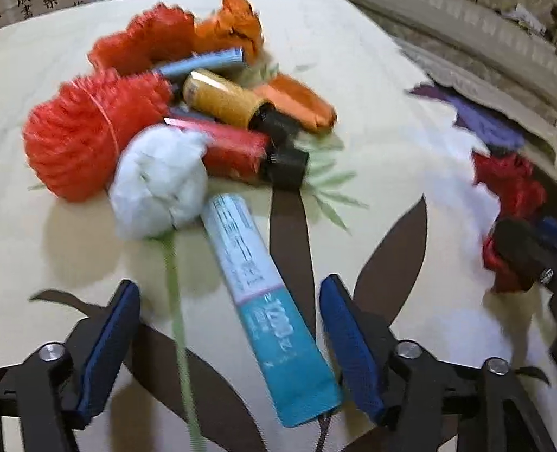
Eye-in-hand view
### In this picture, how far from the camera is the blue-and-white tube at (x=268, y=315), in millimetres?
Around 117 millimetres.

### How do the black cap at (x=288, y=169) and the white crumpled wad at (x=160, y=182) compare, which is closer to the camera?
The white crumpled wad, I think.

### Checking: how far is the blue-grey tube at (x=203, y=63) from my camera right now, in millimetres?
Looks like 183 millimetres.

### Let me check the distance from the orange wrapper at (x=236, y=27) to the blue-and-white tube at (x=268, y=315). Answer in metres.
~0.182 metres

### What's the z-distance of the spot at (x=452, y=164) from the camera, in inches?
The camera is 7.4 inches from the spot at (x=452, y=164).

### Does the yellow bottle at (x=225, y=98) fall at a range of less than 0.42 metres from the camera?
Yes

